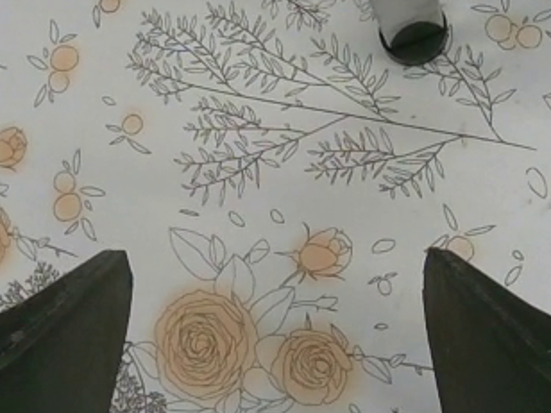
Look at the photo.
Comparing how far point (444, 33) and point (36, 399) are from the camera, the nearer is point (36, 399).
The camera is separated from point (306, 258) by 250mm.
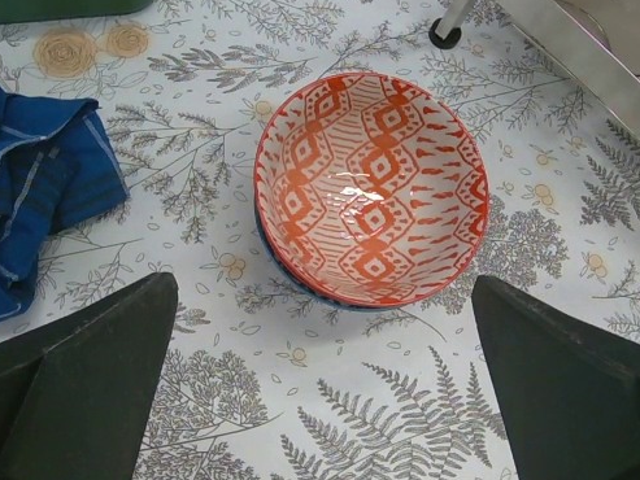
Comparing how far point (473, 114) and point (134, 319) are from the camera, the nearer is point (134, 319).
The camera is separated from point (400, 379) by 310mm.
